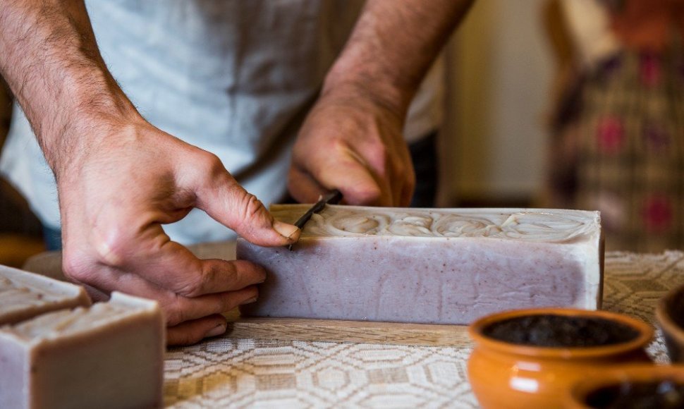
Q: How big is the terracotta pot rim @ [561, 351] along its longest side (centimetres)? Just the number.
A: 9.6
Q: What is the maximum extent of the cut soap block @ [429, 264] (centimetres)? Just the number.
A: 24.0
Q: For the cut soap block @ [429, 264] and the terracotta pot rim @ [561, 351], which is farther from the camera?
A: cut soap block
